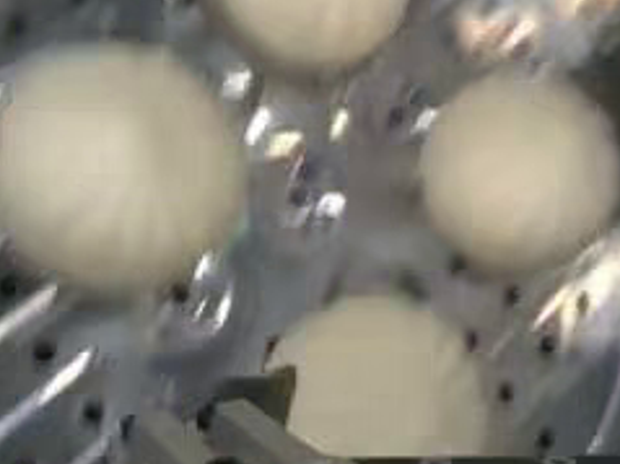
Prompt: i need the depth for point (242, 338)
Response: The camera is 29.0 cm from point (242, 338).

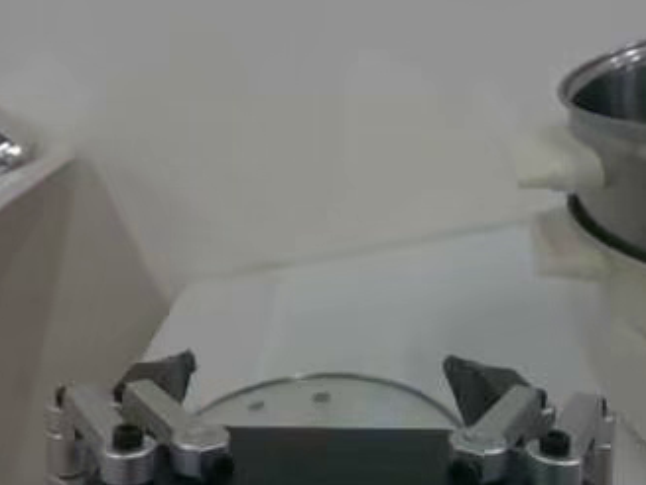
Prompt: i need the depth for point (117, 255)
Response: The camera is 80.6 cm from point (117, 255).

